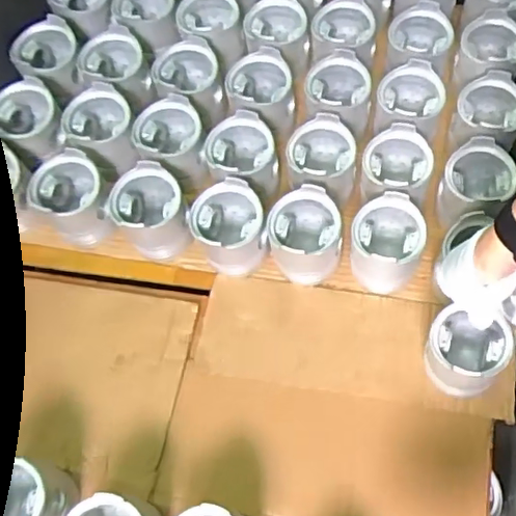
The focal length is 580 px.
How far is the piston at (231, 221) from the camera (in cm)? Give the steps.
Edge pixels: (228, 178), (228, 275)
Real span ≈ 11.8 cm
Span in pixels = 275 - 178 = 97 px
Depth = focal length * real span / span in pixels = 580 * 11.8 / 97 = 70.6 cm
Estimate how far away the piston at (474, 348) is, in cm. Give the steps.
Edge pixels: (460, 305), (460, 398)
Real span ≈ 9.9 cm
Span in pixels = 398 - 305 = 93 px
Depth = focal length * real span / span in pixels = 580 * 9.9 / 93 = 61.7 cm
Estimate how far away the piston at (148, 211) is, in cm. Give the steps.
Edge pixels: (148, 161), (148, 258)
Real span ≈ 12.0 cm
Span in pixels = 258 - 161 = 97 px
Depth = focal length * real span / span in pixels = 580 * 12.0 / 97 = 71.8 cm
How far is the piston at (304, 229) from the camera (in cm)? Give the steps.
Edge pixels: (305, 185), (306, 285)
Real span ≈ 12.1 cm
Span in pixels = sqrt((306 - 305)^2 + (285 - 185)^2) = 100 px
Depth = focal length * real span / span in pixels = 580 * 12.1 / 100 = 70.2 cm
